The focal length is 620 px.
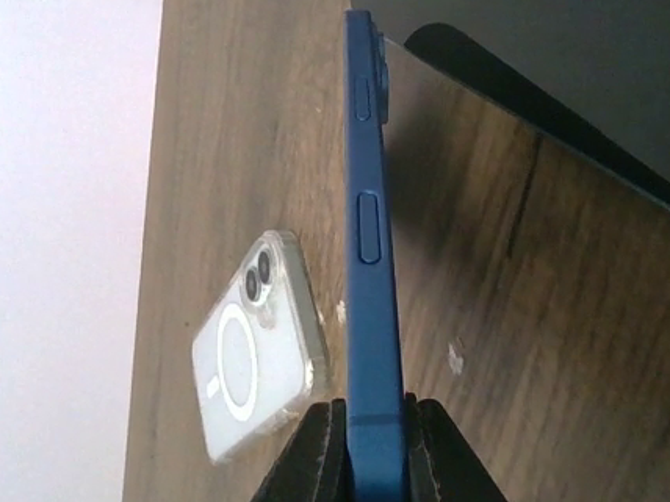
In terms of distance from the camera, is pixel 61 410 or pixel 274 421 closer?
pixel 274 421

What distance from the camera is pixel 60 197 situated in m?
0.49

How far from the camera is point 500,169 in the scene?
0.515ft

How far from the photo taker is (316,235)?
0.822 ft

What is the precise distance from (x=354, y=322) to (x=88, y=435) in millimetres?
588

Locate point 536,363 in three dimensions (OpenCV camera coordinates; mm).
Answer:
(50, 28, 149)

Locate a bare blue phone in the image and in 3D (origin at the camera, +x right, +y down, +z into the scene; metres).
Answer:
(368, 224), at (0.006, -0.004, 0.101)

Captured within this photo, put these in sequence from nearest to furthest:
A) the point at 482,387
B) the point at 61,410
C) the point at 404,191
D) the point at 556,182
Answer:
the point at 556,182 < the point at 482,387 < the point at 404,191 < the point at 61,410

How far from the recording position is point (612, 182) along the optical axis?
12.7 cm

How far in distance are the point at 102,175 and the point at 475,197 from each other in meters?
0.41

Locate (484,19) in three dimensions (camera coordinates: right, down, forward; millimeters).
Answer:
(37, -58, 147)

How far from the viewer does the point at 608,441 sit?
0.13 metres

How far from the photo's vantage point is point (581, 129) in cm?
12.5

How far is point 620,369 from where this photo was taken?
0.13m

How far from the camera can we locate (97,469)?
2.051 ft

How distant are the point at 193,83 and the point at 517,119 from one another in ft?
0.97

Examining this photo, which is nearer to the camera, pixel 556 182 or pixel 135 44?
pixel 556 182
